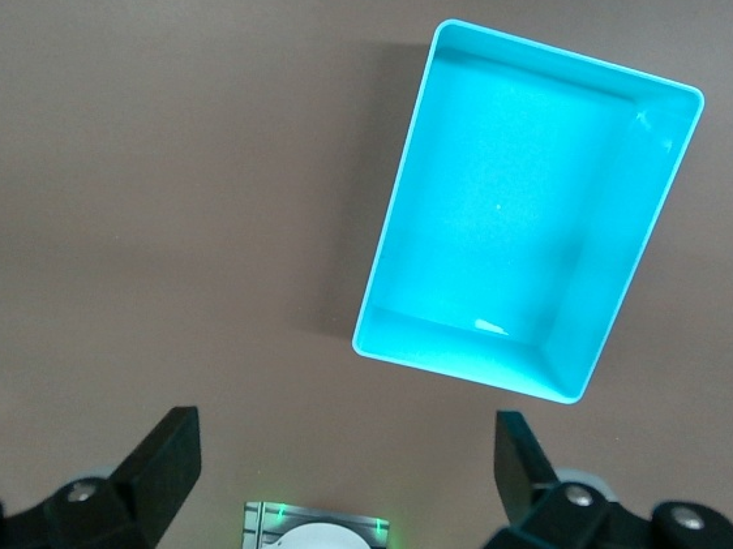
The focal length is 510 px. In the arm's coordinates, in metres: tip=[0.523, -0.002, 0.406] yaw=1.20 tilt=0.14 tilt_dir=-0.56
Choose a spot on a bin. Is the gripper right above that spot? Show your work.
Bin: at (526, 202)
Spot straight below the gripper: (380, 201)
Gap right in the picture ~ 0.160 m
Gap up in the picture ~ -0.002 m
Picture right, in the arm's axes = (cos(yaw), sin(yaw)) = (cos(1.20), sin(1.20)) = (0.362, 0.932)
Picture up, in the arm's axes = (-sin(yaw), cos(yaw)) = (-0.932, 0.362)
Move = gap right * picture right + gap up * picture up = 0.160 * (0.362, 0.932) + (-0.002) * (-0.932, 0.362) = (0.060, 0.148) m
Target = tip + move = (0.523, -0.002) + (0.060, 0.148) = (0.583, 0.146) m
Length of the move = sqrt(0.060**2 + 0.148**2) = 0.160 m
Lined up (within 0.02 m)? 0.160 >= 0.02, so no
